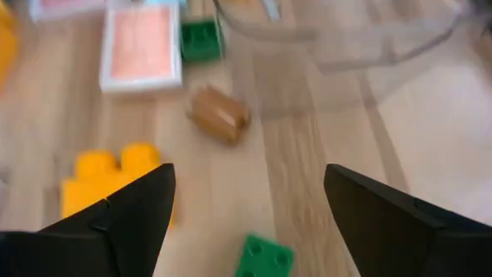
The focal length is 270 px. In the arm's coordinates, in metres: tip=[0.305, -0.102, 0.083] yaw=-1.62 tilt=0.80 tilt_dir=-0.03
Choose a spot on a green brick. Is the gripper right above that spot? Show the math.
Green brick: pixel (266, 260)
Going straight down, the gripper lands at: (246, 213)
Gap right in the picture ≈ 0.011 m
Gap up in the picture ≈ -0.032 m
Picture right, in the arm's axes = (cos(yaw), sin(yaw)) = (cos(-1.62), sin(-1.62)) = (-0.049, -0.999)
Picture up, in the arm's axes = (-sin(yaw), cos(yaw)) = (0.999, -0.049)
Move = gap right × picture right + gap up × picture up = 0.011 × (-0.049, -0.999) + (-0.032) × (0.999, -0.049) = (-0.033, -0.009) m
New position = tip + move = (0.305, -0.102) + (-0.033, -0.009) = (0.272, -0.111) m
Length of the move = √((-0.033)² + (-0.009)²) = 0.034 m
Lined up (within 0.02 m)? 0.034 ≥ 0.02, so no
